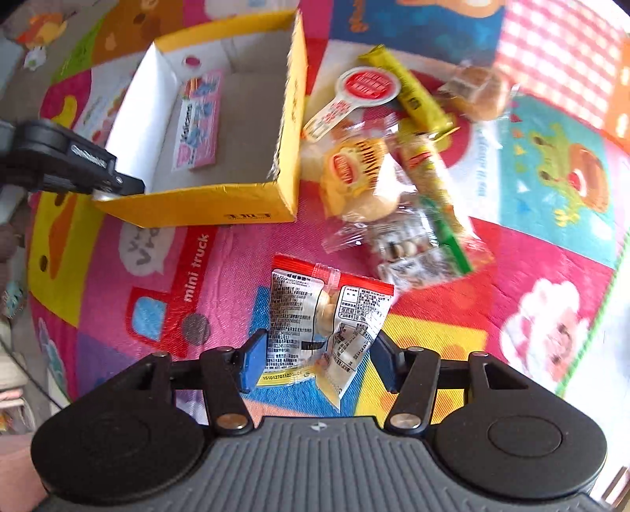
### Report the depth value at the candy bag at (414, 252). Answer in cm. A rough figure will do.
21

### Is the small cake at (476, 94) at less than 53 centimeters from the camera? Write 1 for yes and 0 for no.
1

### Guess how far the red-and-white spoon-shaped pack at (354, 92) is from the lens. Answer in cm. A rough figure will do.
24

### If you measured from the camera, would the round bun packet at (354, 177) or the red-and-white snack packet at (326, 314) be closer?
red-and-white snack packet

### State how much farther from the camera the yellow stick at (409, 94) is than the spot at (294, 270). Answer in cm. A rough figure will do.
12

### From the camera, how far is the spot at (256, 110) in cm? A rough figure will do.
26

